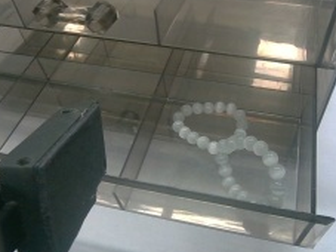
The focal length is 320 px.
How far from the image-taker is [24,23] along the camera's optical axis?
166 mm

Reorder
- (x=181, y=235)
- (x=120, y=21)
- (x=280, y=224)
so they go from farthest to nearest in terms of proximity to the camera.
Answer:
(x=181, y=235) > (x=120, y=21) > (x=280, y=224)

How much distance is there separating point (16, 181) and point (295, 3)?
0.110 meters

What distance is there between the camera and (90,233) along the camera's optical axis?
0.173 meters

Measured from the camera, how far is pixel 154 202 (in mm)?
124

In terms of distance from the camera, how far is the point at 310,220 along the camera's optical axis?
0.100m

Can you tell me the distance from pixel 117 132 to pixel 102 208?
0.056 m

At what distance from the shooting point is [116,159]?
205mm

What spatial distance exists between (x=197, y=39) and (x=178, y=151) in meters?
0.084

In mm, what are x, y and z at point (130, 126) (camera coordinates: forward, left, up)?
(222, 24, 0)

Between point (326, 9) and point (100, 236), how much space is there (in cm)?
15.0

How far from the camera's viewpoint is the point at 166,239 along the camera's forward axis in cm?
16.8

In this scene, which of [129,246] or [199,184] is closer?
[129,246]

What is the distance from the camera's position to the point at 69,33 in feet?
0.499

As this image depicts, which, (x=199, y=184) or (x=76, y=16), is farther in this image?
(x=199, y=184)

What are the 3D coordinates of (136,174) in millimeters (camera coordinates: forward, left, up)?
(196, 18, -29)

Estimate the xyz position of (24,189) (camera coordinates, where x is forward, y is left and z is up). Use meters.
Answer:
(0.070, 0.029, -0.013)

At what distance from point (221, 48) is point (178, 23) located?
22 mm

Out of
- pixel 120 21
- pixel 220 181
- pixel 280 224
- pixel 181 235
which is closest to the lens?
pixel 280 224

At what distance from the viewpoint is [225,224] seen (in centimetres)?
12.4

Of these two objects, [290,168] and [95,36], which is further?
[290,168]

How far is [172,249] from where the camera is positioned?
0.164 metres
